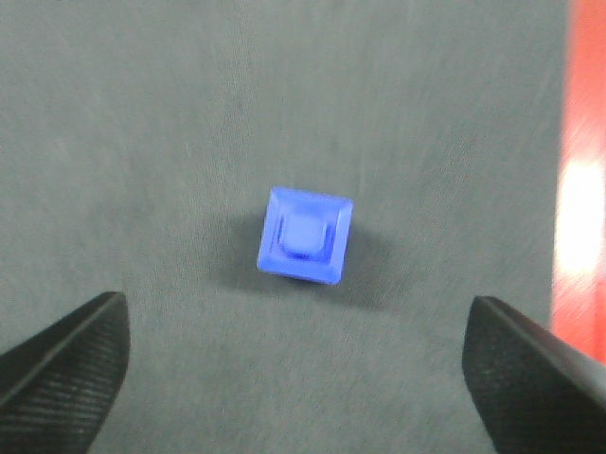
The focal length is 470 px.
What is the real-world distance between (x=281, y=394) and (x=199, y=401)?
0.055 metres

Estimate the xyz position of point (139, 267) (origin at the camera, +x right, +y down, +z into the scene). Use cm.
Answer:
(-11.2, 3.8, 32.7)

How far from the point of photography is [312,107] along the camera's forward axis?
0.338 meters

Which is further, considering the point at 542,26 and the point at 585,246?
the point at 542,26

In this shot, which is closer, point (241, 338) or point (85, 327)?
point (85, 327)

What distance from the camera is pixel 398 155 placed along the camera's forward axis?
32.8 cm

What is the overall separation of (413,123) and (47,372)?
294mm

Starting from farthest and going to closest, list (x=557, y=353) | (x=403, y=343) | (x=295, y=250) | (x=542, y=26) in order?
(x=542, y=26), (x=403, y=343), (x=295, y=250), (x=557, y=353)

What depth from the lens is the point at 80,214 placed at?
336 millimetres

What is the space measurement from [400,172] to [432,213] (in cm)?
3.5

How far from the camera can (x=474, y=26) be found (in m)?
0.343

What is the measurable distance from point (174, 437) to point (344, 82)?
268 millimetres

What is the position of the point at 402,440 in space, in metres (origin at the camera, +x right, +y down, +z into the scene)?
(0.064, 0.143, 0.297)

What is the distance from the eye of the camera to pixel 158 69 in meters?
0.351

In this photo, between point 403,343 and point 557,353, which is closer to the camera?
point 557,353

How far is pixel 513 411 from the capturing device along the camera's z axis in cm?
9.4

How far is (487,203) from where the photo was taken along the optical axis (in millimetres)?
319

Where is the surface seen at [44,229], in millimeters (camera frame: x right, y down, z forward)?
(-181, 12, 335)

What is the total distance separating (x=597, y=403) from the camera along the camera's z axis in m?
0.072

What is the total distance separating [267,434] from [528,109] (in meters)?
0.281

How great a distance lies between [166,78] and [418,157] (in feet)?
0.632

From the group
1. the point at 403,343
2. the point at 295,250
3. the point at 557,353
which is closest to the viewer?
the point at 557,353

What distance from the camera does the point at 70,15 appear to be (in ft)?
1.191
